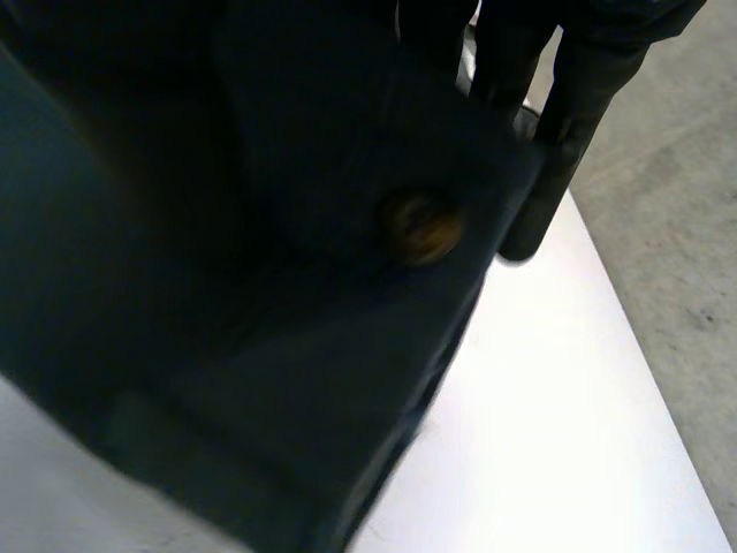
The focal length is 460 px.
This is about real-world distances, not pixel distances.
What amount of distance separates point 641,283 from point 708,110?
0.688 feet

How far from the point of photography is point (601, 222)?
0.593m

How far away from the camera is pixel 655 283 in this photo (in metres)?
0.543

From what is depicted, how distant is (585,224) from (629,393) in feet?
0.766

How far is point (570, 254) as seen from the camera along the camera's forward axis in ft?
1.706

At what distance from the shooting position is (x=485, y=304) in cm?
38.6

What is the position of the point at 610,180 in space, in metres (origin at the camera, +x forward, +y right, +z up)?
(0.586, 0.321, 0.120)

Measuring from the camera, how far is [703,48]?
518mm

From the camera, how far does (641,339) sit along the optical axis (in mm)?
550

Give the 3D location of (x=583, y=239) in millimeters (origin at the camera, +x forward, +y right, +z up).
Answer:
(567, 274, 42)

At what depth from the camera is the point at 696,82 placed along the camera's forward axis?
521 millimetres

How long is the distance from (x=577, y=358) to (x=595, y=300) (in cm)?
10.8

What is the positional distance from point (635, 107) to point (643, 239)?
168mm

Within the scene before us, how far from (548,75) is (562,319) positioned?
0.387m

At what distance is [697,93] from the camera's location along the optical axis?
52.0 centimetres

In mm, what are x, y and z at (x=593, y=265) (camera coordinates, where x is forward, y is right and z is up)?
(554, 281, 9)

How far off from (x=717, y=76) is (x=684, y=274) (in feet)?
0.740

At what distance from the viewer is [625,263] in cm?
56.8
